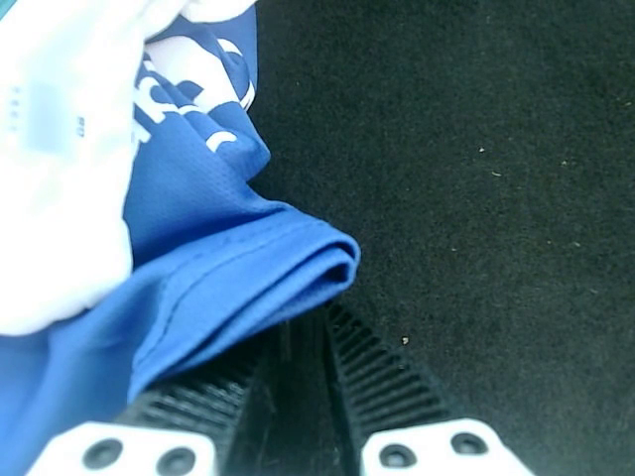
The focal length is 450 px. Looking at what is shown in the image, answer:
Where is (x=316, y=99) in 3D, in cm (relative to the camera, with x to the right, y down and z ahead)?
(-0.4, -4.5, 14.6)

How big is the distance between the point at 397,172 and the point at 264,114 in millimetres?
47

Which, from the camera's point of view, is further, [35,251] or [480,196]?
[480,196]

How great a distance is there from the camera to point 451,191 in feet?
0.454

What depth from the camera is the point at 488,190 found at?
137 millimetres

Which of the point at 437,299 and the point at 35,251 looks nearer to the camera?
the point at 35,251

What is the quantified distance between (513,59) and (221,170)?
3.92 inches

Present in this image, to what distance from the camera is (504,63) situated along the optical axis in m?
0.142

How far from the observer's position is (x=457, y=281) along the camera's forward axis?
13.5 cm

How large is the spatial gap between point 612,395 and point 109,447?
0.129 meters

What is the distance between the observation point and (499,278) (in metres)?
0.134

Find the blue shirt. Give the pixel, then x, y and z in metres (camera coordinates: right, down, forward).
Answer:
[229, 269], at (-0.022, 0.007, 0.098)

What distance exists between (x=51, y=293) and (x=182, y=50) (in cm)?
6.9

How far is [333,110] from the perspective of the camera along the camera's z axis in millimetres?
145

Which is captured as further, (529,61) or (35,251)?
(529,61)

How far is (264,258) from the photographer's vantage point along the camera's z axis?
0.326 feet

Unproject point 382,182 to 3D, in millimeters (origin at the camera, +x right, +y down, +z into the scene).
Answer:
(17, -17, 141)

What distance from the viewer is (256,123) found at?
0.481 feet
